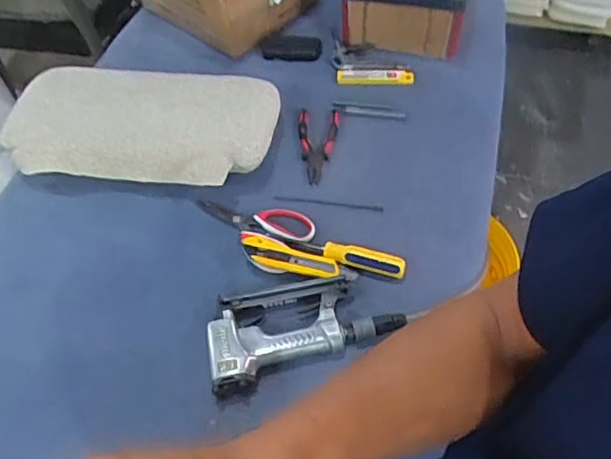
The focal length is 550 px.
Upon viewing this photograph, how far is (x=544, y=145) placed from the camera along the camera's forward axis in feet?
5.764

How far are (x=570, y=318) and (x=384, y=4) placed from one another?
0.699m

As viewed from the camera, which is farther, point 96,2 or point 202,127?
point 96,2

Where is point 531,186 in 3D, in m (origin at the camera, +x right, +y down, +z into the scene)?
(0.707, -0.135, 1.711)

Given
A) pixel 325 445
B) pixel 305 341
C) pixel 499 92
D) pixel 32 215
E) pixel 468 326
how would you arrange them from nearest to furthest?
1. pixel 325 445
2. pixel 468 326
3. pixel 305 341
4. pixel 32 215
5. pixel 499 92

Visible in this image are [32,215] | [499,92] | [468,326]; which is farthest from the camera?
[499,92]

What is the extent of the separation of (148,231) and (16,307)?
0.696 feet

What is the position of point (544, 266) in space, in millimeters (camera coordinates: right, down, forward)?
(151, 23, 345)

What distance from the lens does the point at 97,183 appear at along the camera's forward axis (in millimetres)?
866

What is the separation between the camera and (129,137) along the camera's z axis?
2.853 ft

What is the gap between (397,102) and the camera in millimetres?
921

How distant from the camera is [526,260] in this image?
0.361 m

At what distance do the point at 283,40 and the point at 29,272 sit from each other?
1.896 feet

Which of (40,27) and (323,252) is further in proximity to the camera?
(40,27)

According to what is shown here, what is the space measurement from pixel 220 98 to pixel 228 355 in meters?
0.410

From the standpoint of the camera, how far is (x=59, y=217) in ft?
2.837

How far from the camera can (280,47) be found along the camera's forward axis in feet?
3.248

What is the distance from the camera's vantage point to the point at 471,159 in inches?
35.91

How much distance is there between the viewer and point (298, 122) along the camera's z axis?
89.3 cm

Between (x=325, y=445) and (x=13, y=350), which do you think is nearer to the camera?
(x=325, y=445)

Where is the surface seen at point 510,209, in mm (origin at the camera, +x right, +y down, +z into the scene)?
(626, -62, 1669)

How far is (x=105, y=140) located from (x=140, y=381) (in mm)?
390

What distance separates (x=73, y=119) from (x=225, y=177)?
30.1cm
